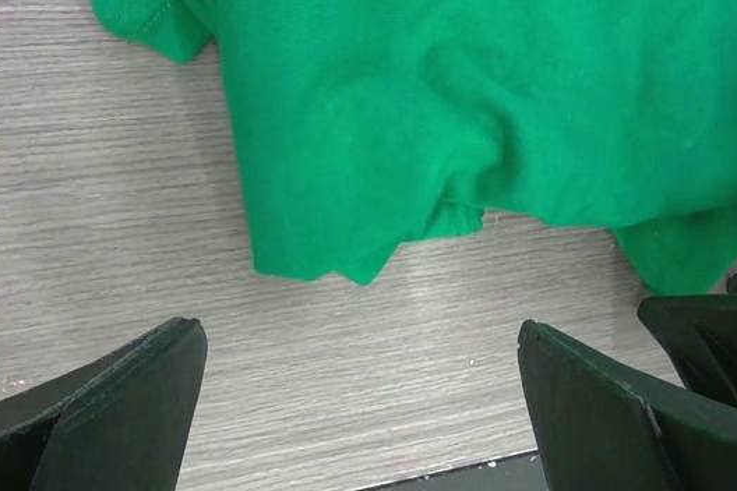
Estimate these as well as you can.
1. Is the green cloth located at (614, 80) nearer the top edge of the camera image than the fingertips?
yes
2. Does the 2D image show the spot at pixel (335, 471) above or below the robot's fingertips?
below
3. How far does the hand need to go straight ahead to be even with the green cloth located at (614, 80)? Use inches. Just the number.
5.2
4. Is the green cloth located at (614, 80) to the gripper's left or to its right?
right
